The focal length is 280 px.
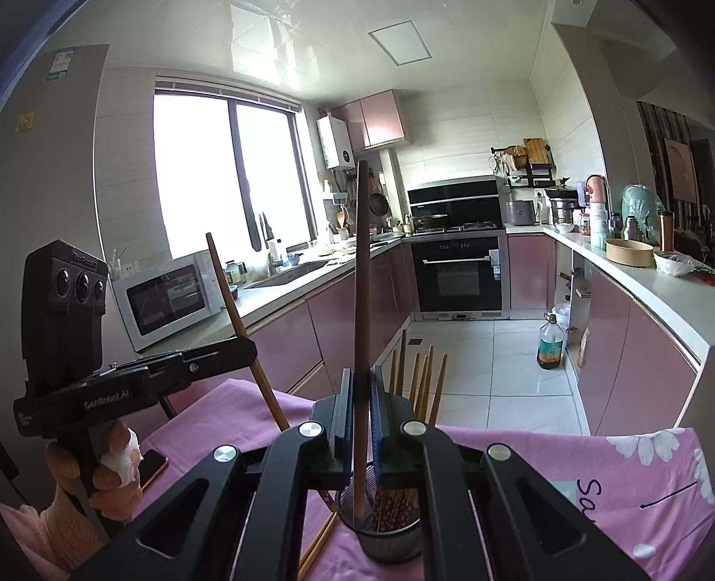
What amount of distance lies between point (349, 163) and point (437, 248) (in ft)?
3.87

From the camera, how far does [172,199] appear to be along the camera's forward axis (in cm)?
116.6

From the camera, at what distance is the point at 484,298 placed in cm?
218.0

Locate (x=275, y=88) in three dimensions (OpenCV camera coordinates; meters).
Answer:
(-0.668, -1.785, 1.608)

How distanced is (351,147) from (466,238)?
146.5 centimetres

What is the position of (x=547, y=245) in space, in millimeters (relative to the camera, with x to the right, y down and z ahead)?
(1483, -497, 1740)

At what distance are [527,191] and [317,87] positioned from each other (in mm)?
2142

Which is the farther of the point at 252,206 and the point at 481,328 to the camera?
the point at 481,328

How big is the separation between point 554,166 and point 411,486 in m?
2.90

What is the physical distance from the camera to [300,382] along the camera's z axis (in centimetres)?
111.9

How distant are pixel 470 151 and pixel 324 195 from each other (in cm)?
150.1

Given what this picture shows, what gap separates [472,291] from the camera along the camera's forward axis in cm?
220.6

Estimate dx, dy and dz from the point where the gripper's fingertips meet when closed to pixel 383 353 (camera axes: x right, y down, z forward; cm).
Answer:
(18.1, 28.9, 184.4)

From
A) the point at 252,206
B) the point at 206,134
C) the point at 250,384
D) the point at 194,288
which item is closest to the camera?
the point at 250,384

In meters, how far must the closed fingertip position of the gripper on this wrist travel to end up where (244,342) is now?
0.07

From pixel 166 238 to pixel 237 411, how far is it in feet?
3.51

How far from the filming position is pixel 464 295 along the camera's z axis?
7.389 feet

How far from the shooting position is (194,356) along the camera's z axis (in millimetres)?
121

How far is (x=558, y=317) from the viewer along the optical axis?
1394mm

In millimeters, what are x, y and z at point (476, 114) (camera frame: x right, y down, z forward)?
(1159, -1910, 2011)

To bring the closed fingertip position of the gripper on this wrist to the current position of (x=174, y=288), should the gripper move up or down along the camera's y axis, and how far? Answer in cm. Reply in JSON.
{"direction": "up", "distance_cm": 10.8}

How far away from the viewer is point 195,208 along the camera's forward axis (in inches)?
52.27

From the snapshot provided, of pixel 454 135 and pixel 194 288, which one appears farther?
pixel 454 135

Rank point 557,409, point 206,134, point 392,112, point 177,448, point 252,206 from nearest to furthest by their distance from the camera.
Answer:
point 177,448 → point 557,409 → point 206,134 → point 252,206 → point 392,112

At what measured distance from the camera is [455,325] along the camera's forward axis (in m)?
2.29

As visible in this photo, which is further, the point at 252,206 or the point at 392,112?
the point at 392,112

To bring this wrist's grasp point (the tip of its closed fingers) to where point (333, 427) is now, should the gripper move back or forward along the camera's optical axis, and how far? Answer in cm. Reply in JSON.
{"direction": "back", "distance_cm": 4.8}
